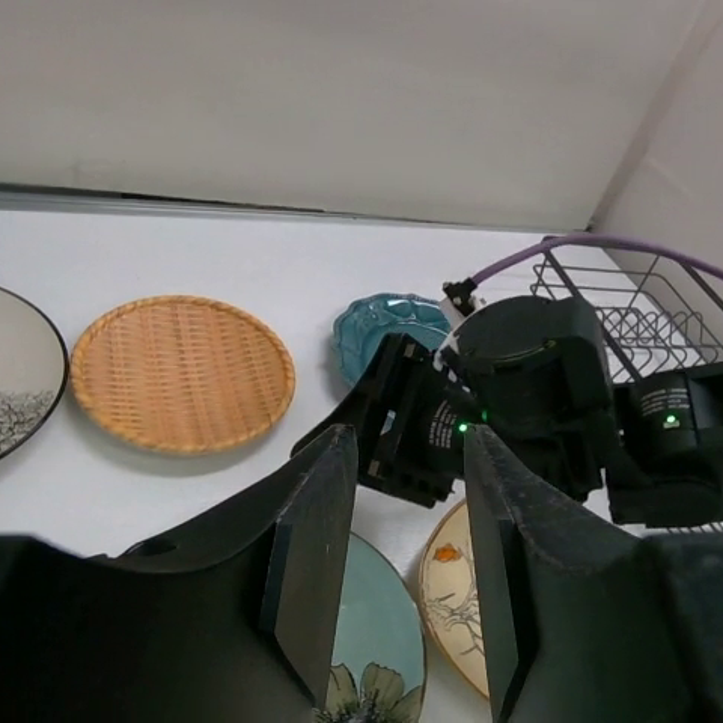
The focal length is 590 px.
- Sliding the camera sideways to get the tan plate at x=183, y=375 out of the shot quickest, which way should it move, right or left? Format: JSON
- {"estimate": "right"}
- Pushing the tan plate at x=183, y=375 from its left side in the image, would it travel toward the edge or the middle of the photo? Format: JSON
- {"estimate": "the middle"}
